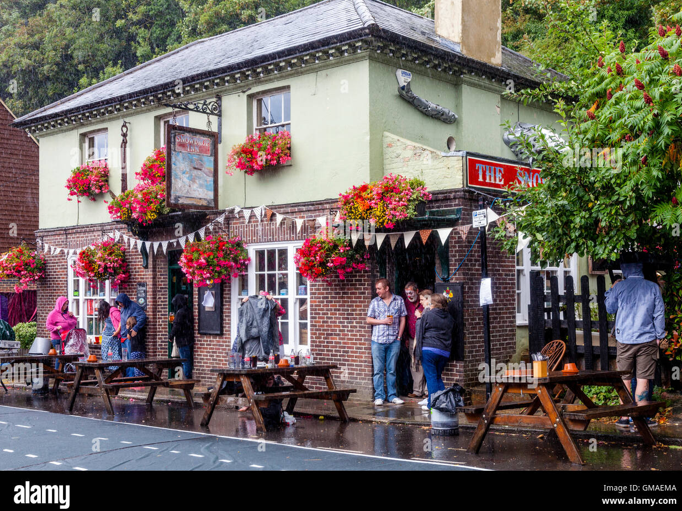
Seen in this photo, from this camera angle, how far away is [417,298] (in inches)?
511

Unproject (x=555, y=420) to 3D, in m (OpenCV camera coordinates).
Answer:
(2.24, 1.73, 7.95)

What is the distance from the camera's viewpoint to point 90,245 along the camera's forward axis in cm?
1850

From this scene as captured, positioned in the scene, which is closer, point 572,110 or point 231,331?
point 572,110

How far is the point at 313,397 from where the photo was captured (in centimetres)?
1060

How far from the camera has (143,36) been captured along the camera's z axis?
34.1 meters

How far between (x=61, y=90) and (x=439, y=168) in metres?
26.3

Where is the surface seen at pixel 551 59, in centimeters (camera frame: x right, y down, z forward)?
(330, -307, 1197)

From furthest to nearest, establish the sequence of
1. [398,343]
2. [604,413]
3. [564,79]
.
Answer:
[564,79] > [398,343] > [604,413]

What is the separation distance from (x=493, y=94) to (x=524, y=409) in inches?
296

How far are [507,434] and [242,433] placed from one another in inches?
138

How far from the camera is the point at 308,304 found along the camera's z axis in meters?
14.3

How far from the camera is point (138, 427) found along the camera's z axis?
430 inches

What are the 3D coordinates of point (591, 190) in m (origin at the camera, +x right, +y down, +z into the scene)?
(3.12, -0.81, 9.49)

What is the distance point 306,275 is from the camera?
1333 cm

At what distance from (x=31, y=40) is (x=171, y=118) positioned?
2031cm

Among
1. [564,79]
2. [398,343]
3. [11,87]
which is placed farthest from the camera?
[11,87]

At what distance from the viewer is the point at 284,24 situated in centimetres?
1765

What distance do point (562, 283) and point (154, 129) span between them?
9712 millimetres

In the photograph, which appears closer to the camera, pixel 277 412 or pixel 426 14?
pixel 277 412

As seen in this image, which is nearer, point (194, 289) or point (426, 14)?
point (194, 289)

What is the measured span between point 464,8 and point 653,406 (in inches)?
386

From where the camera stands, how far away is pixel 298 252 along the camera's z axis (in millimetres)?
13356
